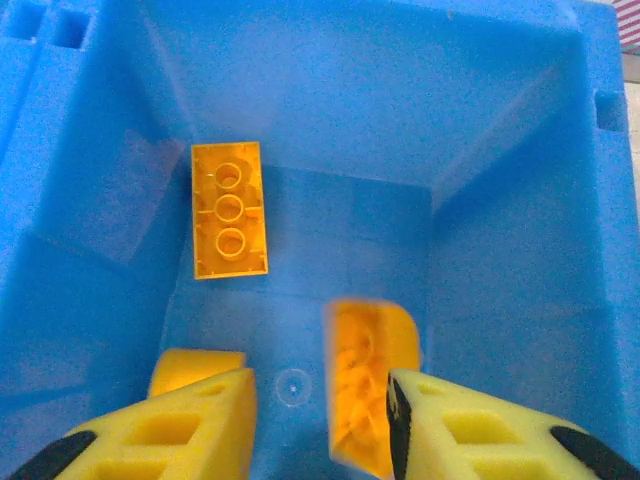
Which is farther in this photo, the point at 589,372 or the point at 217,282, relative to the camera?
the point at 217,282

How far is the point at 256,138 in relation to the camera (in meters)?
0.18

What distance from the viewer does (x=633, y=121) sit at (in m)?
0.25

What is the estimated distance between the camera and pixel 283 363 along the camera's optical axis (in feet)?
0.60

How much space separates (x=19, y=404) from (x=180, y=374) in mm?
62

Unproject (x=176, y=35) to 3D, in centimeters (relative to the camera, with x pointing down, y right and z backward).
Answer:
(-6.6, -4.5, -12.5)

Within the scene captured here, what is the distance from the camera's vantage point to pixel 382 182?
0.689ft

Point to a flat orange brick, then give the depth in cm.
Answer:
(229,209), 18.2 cm

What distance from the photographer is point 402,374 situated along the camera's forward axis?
0.276 feet

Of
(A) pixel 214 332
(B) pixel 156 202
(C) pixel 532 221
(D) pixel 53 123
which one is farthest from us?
(A) pixel 214 332

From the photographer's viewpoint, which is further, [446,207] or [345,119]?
[446,207]

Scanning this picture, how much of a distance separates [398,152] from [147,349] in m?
0.14

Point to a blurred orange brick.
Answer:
(365,380)

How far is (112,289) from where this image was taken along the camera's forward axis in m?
0.13

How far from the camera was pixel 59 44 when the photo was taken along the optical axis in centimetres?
9.7

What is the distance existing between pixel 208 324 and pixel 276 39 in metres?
0.12

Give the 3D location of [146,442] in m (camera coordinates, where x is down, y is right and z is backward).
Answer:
(0.036, -0.030, -0.069)

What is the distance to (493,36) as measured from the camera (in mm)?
115

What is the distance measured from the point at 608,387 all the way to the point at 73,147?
0.14 metres
